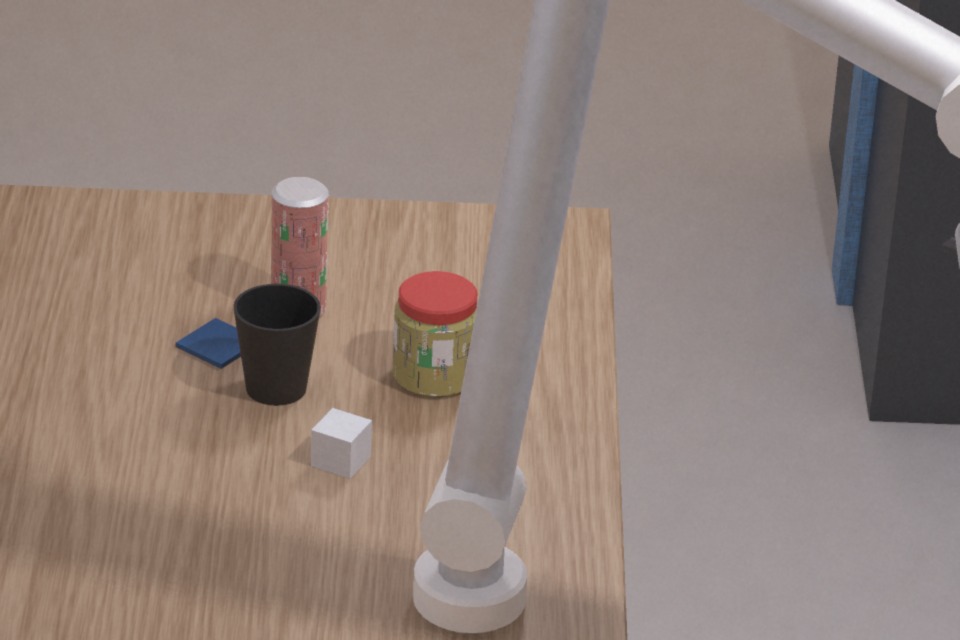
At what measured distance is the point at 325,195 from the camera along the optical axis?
327.2 cm

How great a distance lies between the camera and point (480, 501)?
2.874 m

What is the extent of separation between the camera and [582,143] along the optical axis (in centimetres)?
522.7

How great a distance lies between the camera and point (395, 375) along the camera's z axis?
324.1 cm

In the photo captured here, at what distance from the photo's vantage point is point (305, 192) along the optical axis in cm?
327.1

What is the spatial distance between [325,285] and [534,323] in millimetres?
568

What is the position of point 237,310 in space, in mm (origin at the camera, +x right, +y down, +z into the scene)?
(-220, -9, 3188)

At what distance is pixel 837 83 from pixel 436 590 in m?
2.372

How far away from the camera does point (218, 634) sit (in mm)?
2924

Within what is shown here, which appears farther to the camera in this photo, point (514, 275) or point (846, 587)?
point (846, 587)

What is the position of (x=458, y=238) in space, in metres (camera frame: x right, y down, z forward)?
(-0.021, -0.081, 3.470)

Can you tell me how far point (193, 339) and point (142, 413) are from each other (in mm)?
123

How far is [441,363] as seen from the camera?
3.205 m

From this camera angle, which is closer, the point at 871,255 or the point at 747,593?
the point at 747,593

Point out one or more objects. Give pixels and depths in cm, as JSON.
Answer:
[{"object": "jar", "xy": [433, 332], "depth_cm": 318.7}, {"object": "cup", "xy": [276, 341], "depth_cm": 316.0}]

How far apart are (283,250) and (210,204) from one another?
0.241 meters

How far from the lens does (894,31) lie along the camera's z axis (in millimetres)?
2564

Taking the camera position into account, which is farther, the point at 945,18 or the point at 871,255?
the point at 871,255
